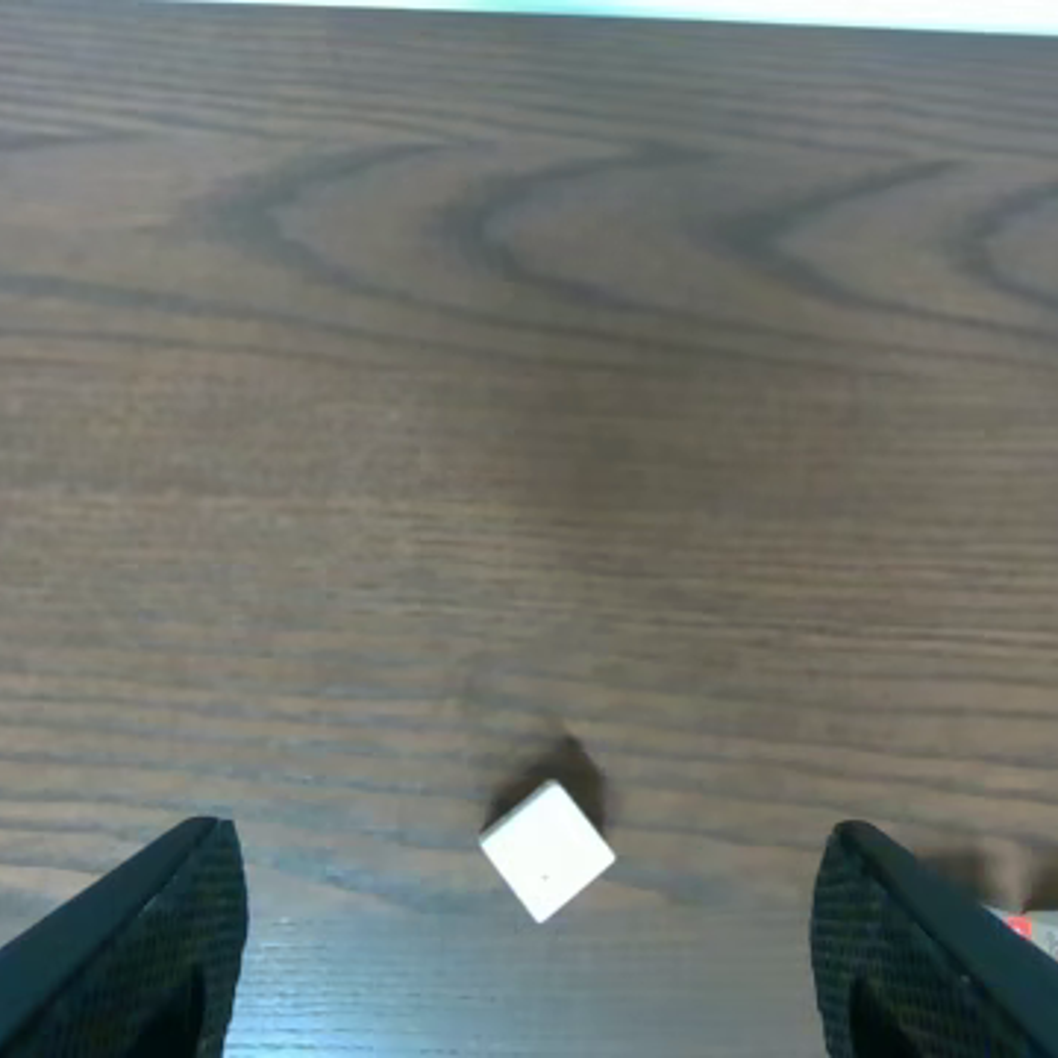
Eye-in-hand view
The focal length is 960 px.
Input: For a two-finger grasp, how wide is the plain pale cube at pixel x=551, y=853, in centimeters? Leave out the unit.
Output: 3
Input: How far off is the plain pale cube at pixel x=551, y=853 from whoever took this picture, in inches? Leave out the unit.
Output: 11
